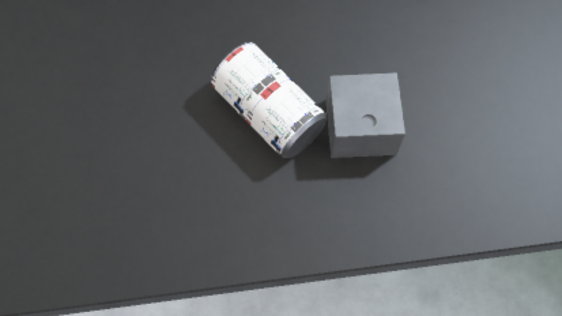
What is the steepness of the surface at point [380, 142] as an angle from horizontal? 90°
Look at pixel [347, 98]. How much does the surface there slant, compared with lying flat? 0°
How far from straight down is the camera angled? 21°
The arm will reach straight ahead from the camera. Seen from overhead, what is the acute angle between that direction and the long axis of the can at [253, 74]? 46°
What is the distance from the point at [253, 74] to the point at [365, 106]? 12 centimetres
